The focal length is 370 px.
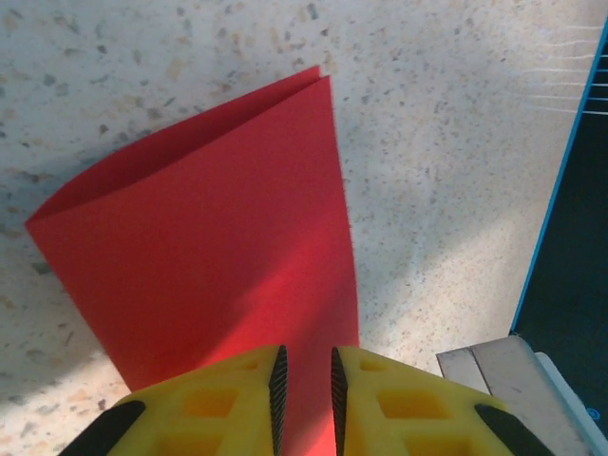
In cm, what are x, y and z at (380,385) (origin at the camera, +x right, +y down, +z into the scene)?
(1.4, 2.9, 6.9)

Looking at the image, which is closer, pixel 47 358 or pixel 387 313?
pixel 47 358

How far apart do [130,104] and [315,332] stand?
0.112m

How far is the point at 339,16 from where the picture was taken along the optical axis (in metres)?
0.118

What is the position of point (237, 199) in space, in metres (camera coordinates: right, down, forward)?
(-0.019, -0.008, 0.107)

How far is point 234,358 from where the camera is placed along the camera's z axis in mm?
80

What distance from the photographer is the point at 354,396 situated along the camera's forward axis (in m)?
0.065

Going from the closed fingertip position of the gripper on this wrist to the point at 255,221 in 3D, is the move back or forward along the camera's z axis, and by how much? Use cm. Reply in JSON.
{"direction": "forward", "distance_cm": 2.1}

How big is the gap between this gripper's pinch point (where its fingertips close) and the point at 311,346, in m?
0.065

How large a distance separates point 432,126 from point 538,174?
282mm

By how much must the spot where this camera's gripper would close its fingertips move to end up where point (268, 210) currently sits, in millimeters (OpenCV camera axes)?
(-13, -40, 24)

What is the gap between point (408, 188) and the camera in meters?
0.185

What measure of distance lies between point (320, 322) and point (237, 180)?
0.079 m

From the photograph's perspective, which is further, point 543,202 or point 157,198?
point 543,202

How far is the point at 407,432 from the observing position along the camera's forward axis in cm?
5.6

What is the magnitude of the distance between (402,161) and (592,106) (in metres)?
0.495

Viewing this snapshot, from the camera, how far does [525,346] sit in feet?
0.306

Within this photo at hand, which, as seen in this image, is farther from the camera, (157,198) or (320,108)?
(320,108)

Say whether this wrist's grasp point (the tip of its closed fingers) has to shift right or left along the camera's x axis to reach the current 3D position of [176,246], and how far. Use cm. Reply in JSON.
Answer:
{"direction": "left", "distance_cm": 3.4}

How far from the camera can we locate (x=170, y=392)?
6.6 cm

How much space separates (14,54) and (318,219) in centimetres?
9.7

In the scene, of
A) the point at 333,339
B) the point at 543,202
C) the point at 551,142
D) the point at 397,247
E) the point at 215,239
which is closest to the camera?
the point at 215,239

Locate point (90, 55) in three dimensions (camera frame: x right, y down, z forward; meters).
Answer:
(-0.042, -0.034, 0.073)

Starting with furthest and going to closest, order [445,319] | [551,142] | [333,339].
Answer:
[551,142] → [445,319] → [333,339]

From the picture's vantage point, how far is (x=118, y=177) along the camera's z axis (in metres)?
0.081

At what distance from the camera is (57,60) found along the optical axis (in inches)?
2.71

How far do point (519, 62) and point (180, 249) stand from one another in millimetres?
268
